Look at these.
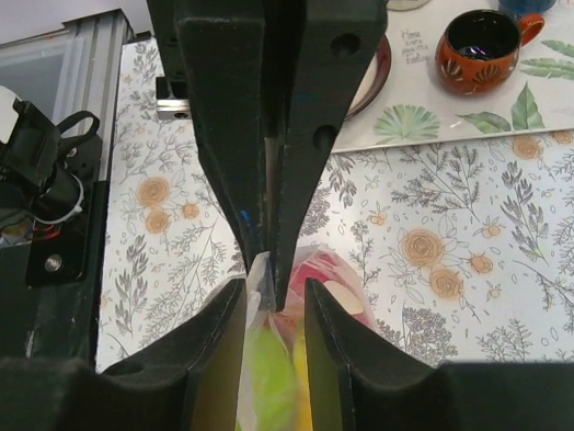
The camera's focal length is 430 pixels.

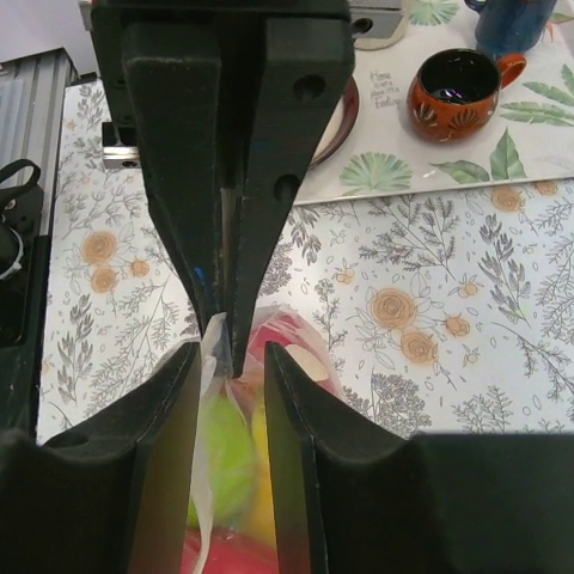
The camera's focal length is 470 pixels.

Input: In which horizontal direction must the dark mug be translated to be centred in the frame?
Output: Left
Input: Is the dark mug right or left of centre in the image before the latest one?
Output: Right
